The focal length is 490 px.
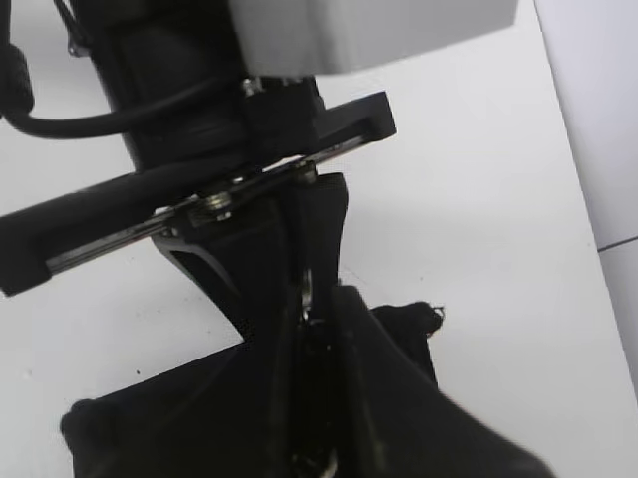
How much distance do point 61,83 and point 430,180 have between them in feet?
0.909

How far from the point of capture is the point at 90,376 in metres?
0.284

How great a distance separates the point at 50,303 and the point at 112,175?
0.088m

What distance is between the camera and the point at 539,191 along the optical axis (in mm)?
415

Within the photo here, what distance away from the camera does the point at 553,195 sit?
417mm

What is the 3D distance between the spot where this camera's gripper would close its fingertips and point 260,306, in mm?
23

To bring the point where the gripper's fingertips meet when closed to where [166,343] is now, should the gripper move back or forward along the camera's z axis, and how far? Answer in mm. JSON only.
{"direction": "forward", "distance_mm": 178}

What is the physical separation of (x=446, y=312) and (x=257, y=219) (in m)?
0.258

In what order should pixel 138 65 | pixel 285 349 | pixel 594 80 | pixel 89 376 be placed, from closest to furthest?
pixel 285 349, pixel 138 65, pixel 89 376, pixel 594 80

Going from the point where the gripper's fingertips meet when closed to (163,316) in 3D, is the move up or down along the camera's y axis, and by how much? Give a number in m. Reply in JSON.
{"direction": "down", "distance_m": 0.034}

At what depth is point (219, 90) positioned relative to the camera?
10.8 cm

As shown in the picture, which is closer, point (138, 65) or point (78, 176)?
point (138, 65)

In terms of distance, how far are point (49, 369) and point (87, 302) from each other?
1.64 inches

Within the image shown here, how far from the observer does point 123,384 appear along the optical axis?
28.6 centimetres

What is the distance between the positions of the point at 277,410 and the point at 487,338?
32.1 cm

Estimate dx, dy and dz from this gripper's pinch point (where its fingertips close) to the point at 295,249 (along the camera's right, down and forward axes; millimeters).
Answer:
(-6, -17, 18)

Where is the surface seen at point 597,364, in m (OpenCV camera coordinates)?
(0.209, 0.109, 0.373)

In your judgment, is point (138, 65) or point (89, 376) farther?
point (89, 376)

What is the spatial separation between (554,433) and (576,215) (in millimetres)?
177

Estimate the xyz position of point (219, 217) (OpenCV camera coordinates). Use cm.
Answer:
(-2.7, -0.1, 12.8)

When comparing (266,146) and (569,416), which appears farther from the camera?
(569,416)

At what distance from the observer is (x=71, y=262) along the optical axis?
0.356 ft

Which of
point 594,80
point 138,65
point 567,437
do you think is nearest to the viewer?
point 138,65

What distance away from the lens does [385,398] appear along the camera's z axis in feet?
0.238

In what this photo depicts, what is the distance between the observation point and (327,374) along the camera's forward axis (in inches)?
4.22

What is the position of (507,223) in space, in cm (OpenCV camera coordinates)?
(15.0, 0.2, 39.6)

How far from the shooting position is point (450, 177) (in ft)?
1.301
